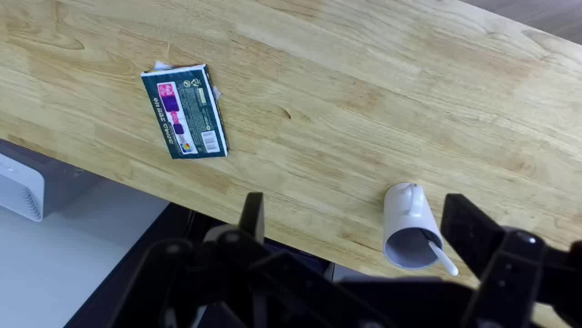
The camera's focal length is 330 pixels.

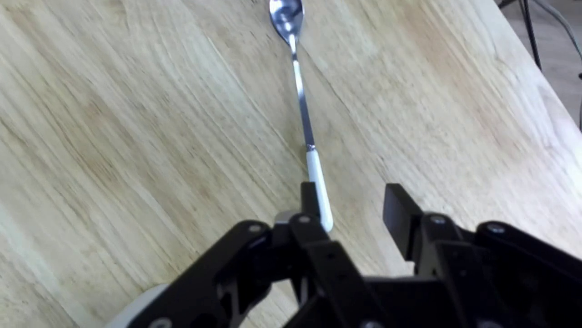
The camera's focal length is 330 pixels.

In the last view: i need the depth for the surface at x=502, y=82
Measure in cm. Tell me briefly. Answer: I'd estimate 25.6cm.
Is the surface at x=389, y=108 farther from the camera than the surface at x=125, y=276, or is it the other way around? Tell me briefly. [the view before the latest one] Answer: Probably the surface at x=125, y=276.
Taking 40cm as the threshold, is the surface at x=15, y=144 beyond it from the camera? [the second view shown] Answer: No.
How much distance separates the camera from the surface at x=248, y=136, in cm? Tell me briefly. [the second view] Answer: Close to 24.5cm.
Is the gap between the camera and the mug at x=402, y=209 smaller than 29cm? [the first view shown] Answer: No.
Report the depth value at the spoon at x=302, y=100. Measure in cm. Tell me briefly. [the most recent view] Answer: I'd say 24.5cm.
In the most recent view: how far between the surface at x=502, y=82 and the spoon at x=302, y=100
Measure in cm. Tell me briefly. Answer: approx 15.5cm
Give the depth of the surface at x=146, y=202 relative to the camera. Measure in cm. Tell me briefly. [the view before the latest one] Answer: 140.9cm, roughly.
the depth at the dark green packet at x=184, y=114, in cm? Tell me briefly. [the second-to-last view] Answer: It's about 56.1cm away.
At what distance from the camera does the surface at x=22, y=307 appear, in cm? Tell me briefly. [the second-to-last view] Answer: I'd say 94.8cm.
